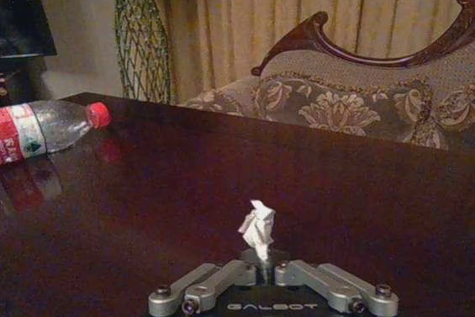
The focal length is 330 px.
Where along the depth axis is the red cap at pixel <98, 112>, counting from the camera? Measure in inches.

17.7 inches

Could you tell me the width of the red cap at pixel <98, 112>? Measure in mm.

29 millimetres

